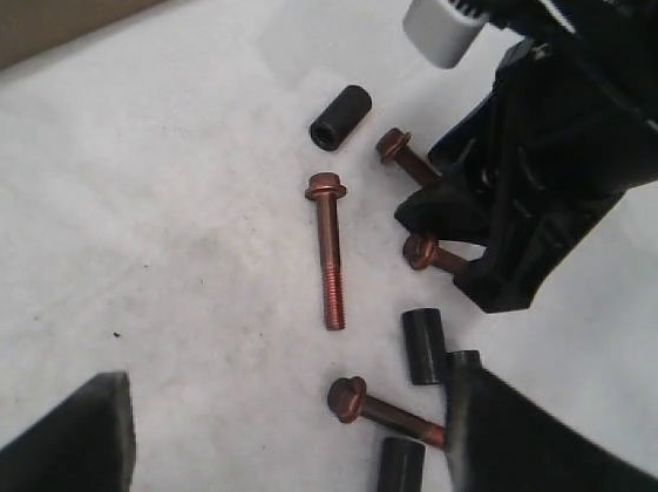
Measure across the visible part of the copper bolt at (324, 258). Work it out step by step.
Real size ≈ 6.9 cm
Opposite edges: (323, 317), (326, 172)
Size in pixels = √((326 - 323)² + (317 - 172)²) = 145 px
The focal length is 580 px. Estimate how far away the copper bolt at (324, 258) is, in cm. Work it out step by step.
Distance from the camera = focal length × real size / size in pixels = 580 × 6.9 / 145 = 27.6 cm
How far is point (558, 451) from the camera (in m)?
0.083
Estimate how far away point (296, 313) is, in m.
0.263
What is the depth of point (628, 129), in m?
0.189
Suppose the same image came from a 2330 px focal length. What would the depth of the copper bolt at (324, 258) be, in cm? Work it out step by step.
Distance from the camera = focal length × real size / size in pixels = 2330 × 6.9 / 145 = 110.9 cm
